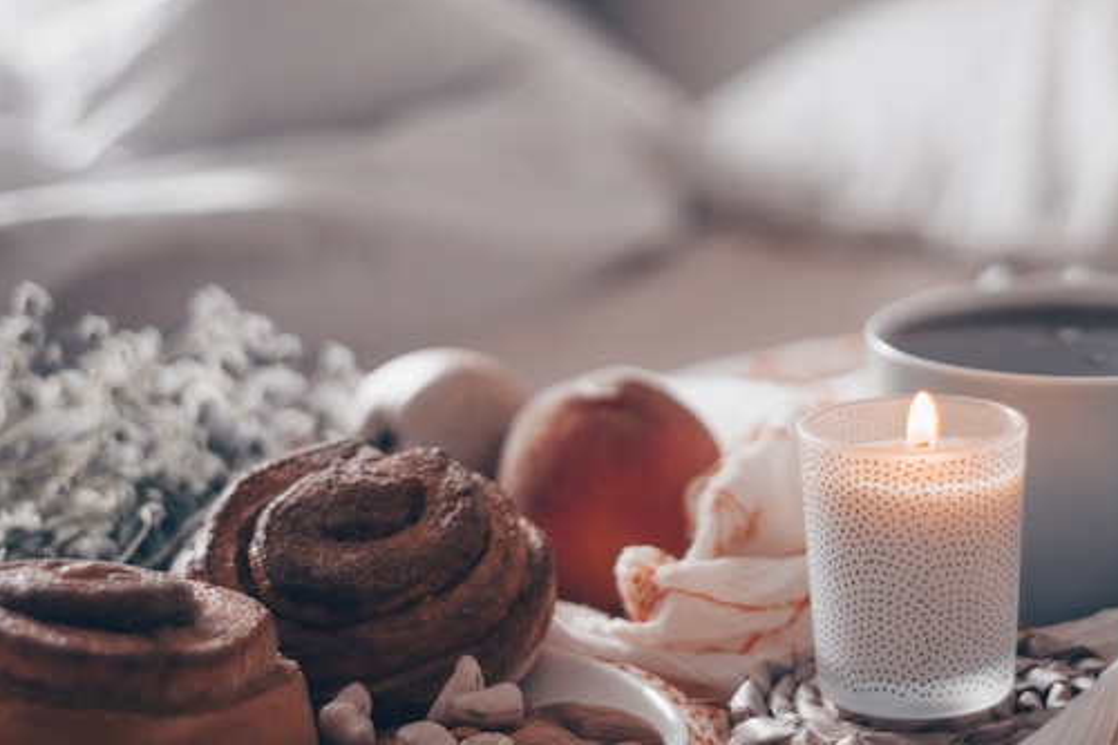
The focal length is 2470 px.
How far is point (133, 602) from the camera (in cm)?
52.1
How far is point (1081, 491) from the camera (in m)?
0.607
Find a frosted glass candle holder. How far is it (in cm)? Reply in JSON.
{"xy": [913, 555], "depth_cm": 56.8}
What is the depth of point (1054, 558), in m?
0.614
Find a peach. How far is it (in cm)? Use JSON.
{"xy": [604, 475], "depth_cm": 66.1}
